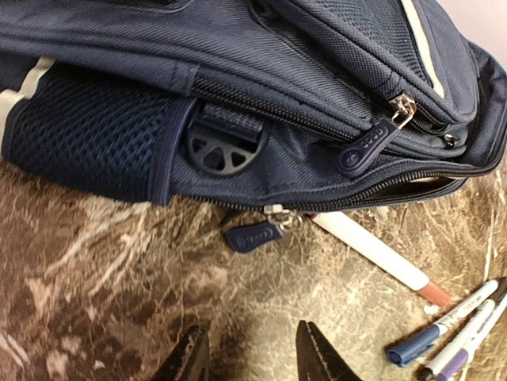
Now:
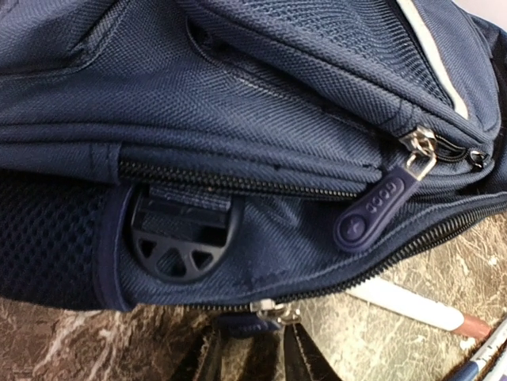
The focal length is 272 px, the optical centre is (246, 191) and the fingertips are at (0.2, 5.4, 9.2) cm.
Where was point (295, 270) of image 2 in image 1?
[301, 184]
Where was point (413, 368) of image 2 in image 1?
[383, 316]
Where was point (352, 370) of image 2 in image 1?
[331, 302]
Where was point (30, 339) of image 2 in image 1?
[50, 241]
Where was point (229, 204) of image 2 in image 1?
[261, 127]
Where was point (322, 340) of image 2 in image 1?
[308, 269]
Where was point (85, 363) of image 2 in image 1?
[101, 265]
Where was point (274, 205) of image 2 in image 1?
[288, 142]
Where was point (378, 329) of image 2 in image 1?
[355, 271]
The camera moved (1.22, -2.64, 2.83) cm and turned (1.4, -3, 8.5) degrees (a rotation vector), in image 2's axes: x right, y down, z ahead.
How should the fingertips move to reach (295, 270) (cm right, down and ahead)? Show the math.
Same point in image 1: (301, 184)
Lens distortion: small
With the camera's turn undone = (301, 184) rotated by (-1.4, 3, -8.5) degrees = (315, 181)
Disparity in y = 181 - 270 = -89 px
Pixels from centre = 181 - 191 = -10 px
Depth = (focal length × move down - pixels from centre × move ahead) / disparity = (272 × (-2.64) - (-10) × 2.83) / (-89) = (-718.08 - (-28.3)) / (-89) = -689.78 / (-89) = 7.8 cm
Right of the camera = (x - centre x) × depth / focal length = (295 - 246) × 7.8 / 272 = 1.4 cm
Down from the camera = (y - centre y) × depth / focal length = (270 - 191) × 7.8 / 272 = 2.3 cm
Offset = (right, down, depth) - fingertips = (1.4, 2.3, 7.8) - (0.2, 5.4, 9.2) = (1.2, -3.1, -1.4) cm
Between the fingers? no
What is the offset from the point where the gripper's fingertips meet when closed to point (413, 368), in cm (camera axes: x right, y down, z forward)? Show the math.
Same point in image 1: (383, 316)
Lens distortion: too large to triangulate
Depth ≈ 9.9 cm
Right of the camera ≈ 8.4 cm
Down from the camera ≈ 8.9 cm
Offset = (right, down, depth) - fingertips = (8.4, 8.9, 9.9) - (0.2, 5.4, 9.2) = (8.2, 3.5, 0.7) cm
Between the fingers? no
